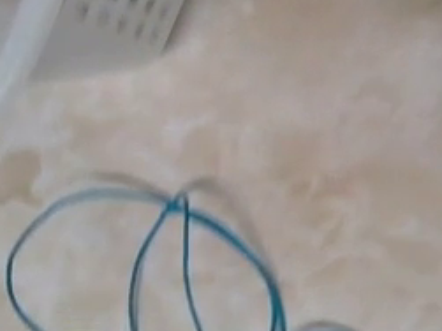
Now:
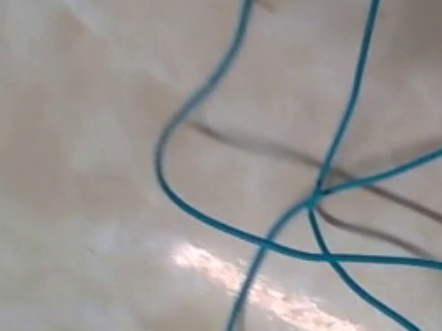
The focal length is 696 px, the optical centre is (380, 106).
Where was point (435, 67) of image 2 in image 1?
[126, 209]
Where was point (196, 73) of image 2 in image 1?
[8, 255]
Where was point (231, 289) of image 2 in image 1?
out of view
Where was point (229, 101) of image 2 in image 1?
[28, 266]
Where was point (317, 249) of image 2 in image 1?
out of view
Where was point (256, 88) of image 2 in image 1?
[40, 253]
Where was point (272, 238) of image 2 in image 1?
out of view
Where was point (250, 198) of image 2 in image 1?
[47, 322]
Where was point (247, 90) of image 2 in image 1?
[36, 256]
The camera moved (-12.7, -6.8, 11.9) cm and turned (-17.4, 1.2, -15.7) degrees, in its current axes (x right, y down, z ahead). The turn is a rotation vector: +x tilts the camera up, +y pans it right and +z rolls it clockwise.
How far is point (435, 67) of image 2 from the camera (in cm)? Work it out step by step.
Match in image 1: (126, 209)
Lens distortion: small
With the camera's turn undone = (126, 209) rotated by (17.4, -1.2, 15.7) degrees = (116, -78)
Disparity in x = 116 - 435 = -319 px
Pixels from centre = 116 - 380 = -264 px
Depth = (focal length × move right - pixels from centre × move ahead) / disparity = (696 × (-12.7) - (-264) × 11.9) / (-319) = (-8839.2 - (-3141.6)) / (-319) = -5697.6 / (-319) = 17.9 cm
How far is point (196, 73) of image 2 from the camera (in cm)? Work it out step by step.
Match in image 1: (8, 255)
Lens distortion: too large to triangulate
Depth ≈ 19.7 cm
